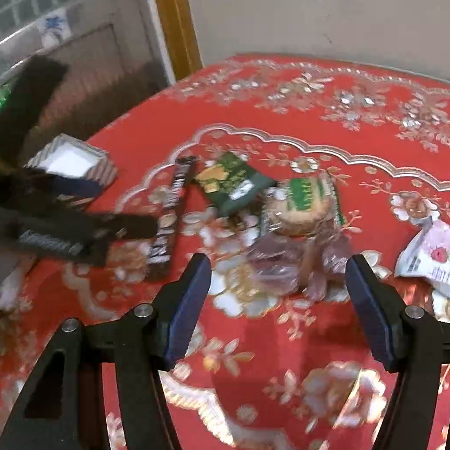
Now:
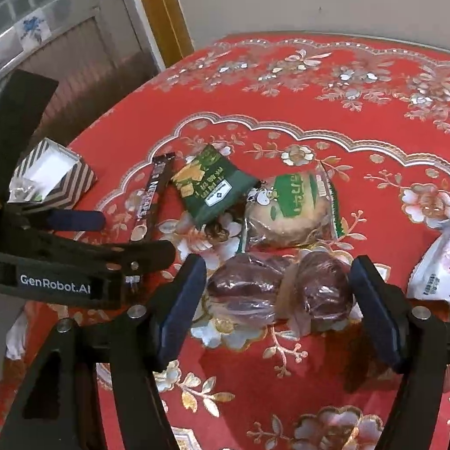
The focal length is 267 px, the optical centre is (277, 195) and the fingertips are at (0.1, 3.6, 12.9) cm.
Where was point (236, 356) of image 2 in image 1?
[255, 322]
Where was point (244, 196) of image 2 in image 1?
[260, 195]
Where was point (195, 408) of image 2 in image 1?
[217, 368]
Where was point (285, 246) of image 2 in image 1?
[296, 234]
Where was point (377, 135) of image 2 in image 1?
[372, 151]
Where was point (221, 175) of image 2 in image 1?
[244, 176]
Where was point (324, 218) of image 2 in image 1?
[328, 214]
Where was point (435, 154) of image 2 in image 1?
[420, 168]
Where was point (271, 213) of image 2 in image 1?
[287, 206]
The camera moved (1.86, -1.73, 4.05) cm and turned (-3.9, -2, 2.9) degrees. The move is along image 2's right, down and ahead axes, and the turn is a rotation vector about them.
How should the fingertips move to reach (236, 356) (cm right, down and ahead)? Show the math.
Match in image 1: (255, 322)
Lens distortion: too large to triangulate
Depth ≈ 13.1 cm
Right of the camera ≈ -2.3 cm
Down from the camera ≈ 9.2 cm
Offset = (right, down, depth) - fingertips = (-2.3, 9.2, 13.1) - (0.1, 3.6, 12.9) = (-2.4, 5.6, 0.2) cm
Between the fingers? no
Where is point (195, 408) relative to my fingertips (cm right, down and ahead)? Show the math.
Match in image 1: (217, 368)
Lens distortion: too large to triangulate
Depth ≈ 11.1 cm
Right of the camera ≈ -4.7 cm
Down from the camera ≈ 12.2 cm
Offset = (right, down, depth) - fingertips = (-4.7, 12.2, 11.1) - (0.1, 3.6, 12.9) = (-4.8, 8.6, -1.8) cm
Between the fingers? no
